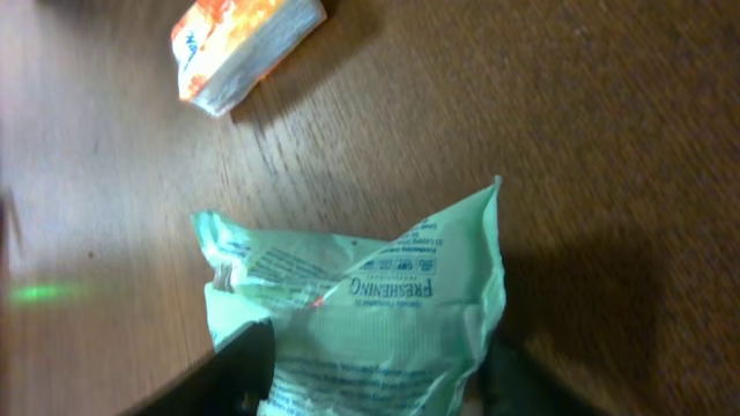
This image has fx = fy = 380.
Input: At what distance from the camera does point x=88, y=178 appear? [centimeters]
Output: Close to 27 centimeters.
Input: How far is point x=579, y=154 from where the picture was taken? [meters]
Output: Its depth is about 0.11 meters.
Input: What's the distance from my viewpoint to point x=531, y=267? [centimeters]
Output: The camera is 11 centimeters from point x=531, y=267.
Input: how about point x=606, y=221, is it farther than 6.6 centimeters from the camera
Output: Yes.
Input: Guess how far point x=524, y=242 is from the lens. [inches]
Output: I'd say 4 inches.
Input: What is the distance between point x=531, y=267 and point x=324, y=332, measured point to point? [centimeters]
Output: It's about 6 centimeters.
